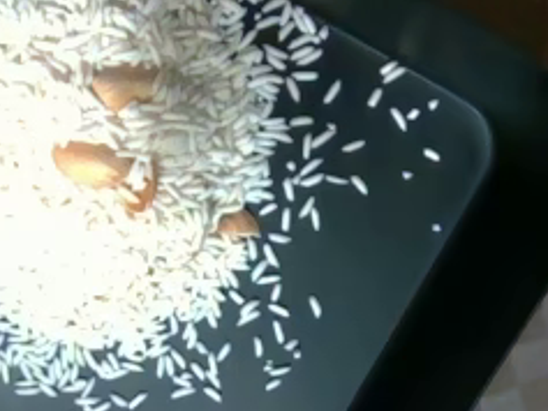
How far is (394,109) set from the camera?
203 mm

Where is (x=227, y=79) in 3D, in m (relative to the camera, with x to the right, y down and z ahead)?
(-0.012, -0.031, 0.193)

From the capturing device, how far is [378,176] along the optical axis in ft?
0.676

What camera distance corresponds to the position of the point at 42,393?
20.5cm

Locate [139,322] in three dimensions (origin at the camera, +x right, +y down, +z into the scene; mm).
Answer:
(-37, 32, 203)

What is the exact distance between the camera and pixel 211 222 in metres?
0.198

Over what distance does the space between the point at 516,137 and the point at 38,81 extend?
0.122 m

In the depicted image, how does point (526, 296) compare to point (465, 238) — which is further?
point (465, 238)

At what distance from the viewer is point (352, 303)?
0.212m

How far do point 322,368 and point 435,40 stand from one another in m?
0.095

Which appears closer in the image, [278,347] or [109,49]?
[109,49]

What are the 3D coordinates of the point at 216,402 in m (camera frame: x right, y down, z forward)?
(-0.017, 0.057, 0.213)

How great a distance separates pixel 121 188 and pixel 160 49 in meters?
0.035

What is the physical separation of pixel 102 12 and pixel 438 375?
0.125 meters

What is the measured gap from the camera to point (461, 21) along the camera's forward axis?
16.5cm

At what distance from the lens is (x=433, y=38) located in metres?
0.181

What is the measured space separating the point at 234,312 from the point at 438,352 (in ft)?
0.185

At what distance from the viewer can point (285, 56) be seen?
0.196 metres

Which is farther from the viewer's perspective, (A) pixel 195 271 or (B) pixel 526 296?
(A) pixel 195 271

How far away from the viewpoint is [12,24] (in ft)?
0.603

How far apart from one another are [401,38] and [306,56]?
24mm
